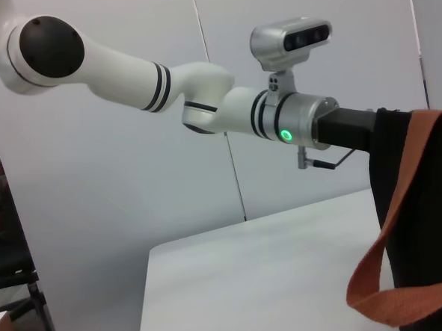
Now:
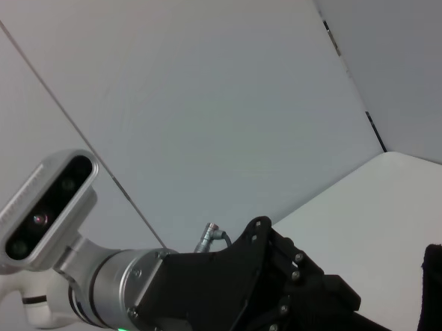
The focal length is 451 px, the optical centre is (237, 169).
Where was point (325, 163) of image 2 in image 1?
hidden
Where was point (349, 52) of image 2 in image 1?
[434, 80]
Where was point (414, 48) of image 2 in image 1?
out of view
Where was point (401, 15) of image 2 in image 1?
out of view
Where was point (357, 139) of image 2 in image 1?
hidden
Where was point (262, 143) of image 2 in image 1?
hidden
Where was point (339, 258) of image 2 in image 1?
hidden
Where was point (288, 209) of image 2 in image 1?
[346, 193]
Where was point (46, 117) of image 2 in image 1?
[195, 50]
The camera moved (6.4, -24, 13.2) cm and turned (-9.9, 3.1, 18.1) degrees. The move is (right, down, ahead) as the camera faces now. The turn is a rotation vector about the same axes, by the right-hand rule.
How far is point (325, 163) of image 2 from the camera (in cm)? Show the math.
Same point in image 1: hidden, so can't triangulate
Depth by eye: about 78.7 cm
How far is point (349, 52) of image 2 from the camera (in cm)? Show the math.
Same point in image 1: (434, 80)
Lens distortion: small
With the camera's turn undone = (434, 80) rotated by (9.9, -3.1, -18.1) degrees = (366, -58)
Shift in y = -58 - 52 = -110 px
Pixels from centre = -58 - 169 = -227 px
Depth = (focal length * move down - pixels from centre * move ahead) / shift = (451 * (-24) - (-227) * 13.2) / (-110) = (-10824 - (-2996.4)) / (-110) = -7827.6 / (-110) = 71.2 cm
